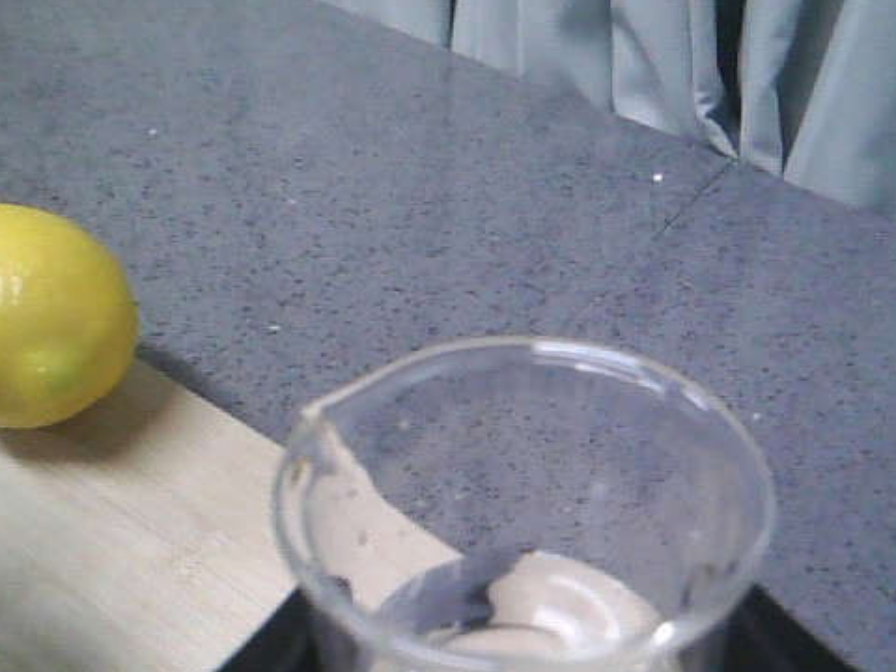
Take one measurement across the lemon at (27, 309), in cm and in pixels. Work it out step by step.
Actual size ≈ 6.4 cm
Endpoints: (27, 426), (28, 208)
Size in the image = √((28 - 27)² + (426 - 208)²) = 218 px
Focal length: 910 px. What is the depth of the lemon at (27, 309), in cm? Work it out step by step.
Distance = focal length · actual size / size in the image = 910 · 6.4 / 218 = 26.7 cm
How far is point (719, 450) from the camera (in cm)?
19.8
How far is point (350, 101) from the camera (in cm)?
52.1
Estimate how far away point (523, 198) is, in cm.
46.9
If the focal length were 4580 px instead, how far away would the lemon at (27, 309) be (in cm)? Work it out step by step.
Distance = focal length · actual size / size in the image = 4580 · 6.4 / 218 = 134.5 cm
